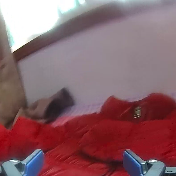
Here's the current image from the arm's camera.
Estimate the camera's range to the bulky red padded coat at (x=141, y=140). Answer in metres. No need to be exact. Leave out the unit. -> 0.30
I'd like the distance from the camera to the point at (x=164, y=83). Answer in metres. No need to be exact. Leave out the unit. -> 0.55
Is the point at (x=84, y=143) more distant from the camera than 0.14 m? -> Yes
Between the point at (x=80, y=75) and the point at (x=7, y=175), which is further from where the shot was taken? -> point at (x=80, y=75)
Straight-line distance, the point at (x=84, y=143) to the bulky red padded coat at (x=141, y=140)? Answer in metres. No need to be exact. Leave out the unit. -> 0.12
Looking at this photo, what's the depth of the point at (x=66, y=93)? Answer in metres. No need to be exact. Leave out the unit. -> 0.79
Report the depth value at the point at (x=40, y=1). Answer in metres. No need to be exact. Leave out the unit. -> 0.84
